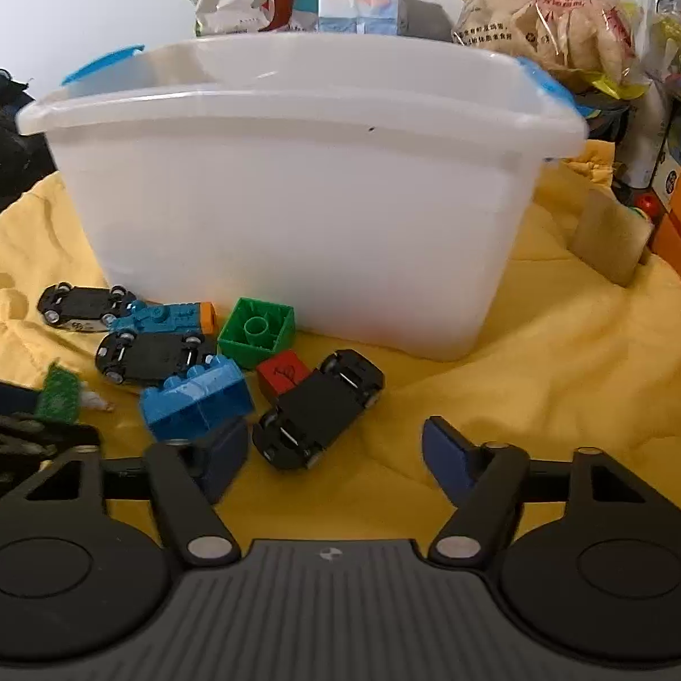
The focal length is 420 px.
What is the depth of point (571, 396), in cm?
18.8
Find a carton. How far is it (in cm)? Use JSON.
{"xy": [365, 12], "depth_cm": 40.5}
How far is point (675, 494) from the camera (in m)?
0.141
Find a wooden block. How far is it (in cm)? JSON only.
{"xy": [609, 239], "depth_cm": 27.7}
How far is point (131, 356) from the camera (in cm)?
20.2
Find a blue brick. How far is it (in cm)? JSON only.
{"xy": [198, 400], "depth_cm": 17.6}
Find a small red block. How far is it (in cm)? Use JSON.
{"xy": [283, 372], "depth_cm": 19.7}
